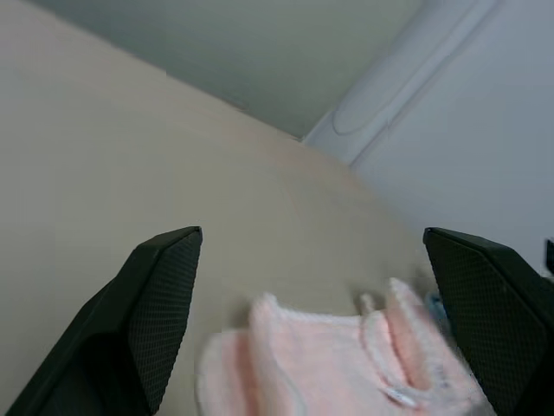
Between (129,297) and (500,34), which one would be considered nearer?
(129,297)

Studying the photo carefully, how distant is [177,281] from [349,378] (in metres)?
0.223

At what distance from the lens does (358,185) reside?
877 millimetres

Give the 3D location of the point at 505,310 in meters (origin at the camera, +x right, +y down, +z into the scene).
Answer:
(0.045, 0.020, 0.067)

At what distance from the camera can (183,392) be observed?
17.3 cm

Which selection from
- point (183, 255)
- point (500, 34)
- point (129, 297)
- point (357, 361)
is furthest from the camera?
point (500, 34)

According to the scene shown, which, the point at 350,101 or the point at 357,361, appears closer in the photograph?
the point at 357,361

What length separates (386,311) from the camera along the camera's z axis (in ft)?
1.179

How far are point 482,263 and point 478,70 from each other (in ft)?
3.063

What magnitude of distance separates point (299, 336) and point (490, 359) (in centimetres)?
20.1

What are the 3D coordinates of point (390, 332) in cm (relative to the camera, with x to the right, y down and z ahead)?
(11.2, 12.2, 33.6)

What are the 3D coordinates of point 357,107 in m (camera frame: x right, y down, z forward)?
(0.226, -0.286, 0.963)

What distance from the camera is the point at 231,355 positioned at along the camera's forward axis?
203 millimetres

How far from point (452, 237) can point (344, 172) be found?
0.828 m

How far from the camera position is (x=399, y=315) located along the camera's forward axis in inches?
13.58

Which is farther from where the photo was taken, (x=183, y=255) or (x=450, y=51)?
(x=450, y=51)

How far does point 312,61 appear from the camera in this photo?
2.770 ft

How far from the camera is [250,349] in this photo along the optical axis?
212mm

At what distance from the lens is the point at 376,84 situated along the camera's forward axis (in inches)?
36.70

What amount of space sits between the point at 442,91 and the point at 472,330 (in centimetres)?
91.8

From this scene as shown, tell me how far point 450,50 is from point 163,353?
39.05 inches

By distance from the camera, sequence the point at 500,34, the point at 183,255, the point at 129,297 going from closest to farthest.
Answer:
the point at 129,297 → the point at 183,255 → the point at 500,34

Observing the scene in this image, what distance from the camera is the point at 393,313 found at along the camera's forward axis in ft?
1.150
